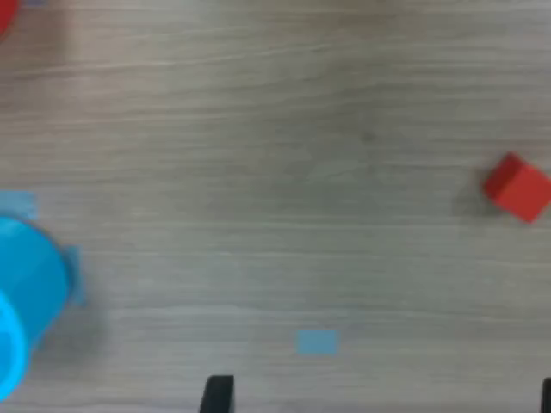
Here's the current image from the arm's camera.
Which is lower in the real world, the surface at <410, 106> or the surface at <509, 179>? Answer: surface at <410, 106>
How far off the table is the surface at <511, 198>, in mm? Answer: 25
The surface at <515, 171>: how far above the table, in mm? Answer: 20
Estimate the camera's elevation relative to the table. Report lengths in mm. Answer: 300
